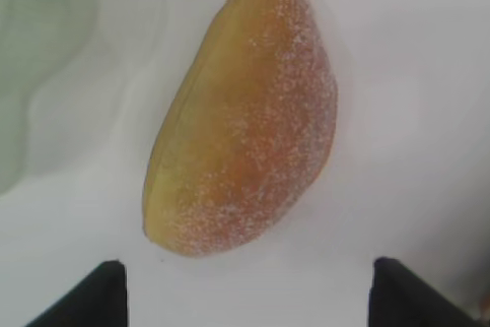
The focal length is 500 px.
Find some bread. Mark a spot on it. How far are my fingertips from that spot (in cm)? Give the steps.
Where the fingertips would meet: at (247, 295), depth ≈ 12.0 cm
Bread: at (248, 120), depth ≈ 17.4 cm
Forward = object depth - fingertip depth = 17.4 - 12.0 = 5.4 cm
Right of the fingertips ≈ 0.1 cm
Down from the fingertips ≈ -4.7 cm
Straight-line distance = √(forward² + right² + down²) = √(5.4² + 0.1² + (-4.7)²) = 7.2 cm
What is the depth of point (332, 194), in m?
0.233
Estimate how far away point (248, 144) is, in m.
0.174
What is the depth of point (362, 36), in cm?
22.3
